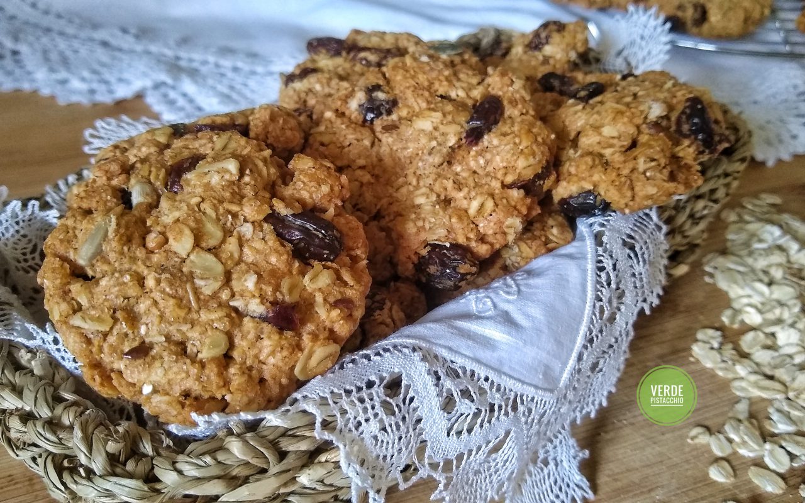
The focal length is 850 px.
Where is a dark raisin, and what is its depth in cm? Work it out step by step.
Location: (307, 235)
Edge pixels: (266, 216), (341, 250)
Size in the image = √((341 - 266)² + (250 - 216)²) = 82 px
Actual size ≈ 1.7 cm
Distance = focal length × actual size / size in the image = 850 × 1.7 / 82 = 17.6 cm
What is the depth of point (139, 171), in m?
0.185
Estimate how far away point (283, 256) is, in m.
0.174
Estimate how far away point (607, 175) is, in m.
0.196
